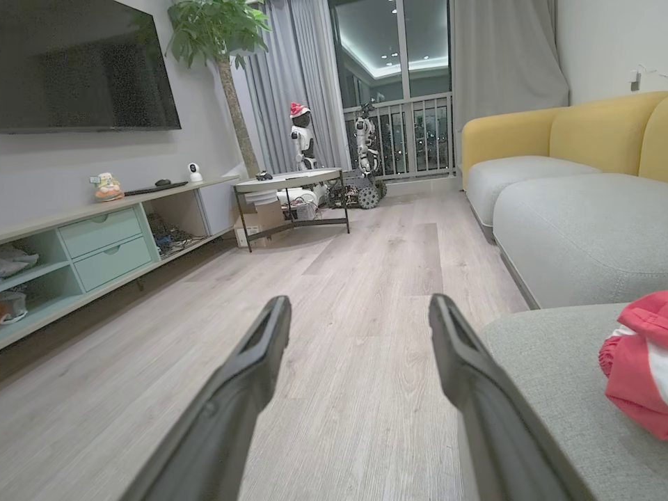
the point at (241, 135) z-depth = 306 centimeters
deeper object, the point at (192, 196) vs the point at (431, 150) = the point at (431, 150)
depth to the point at (83, 482) = 81 centimeters
3D dist the point at (192, 196) to the point at (431, 150) = 272 centimeters
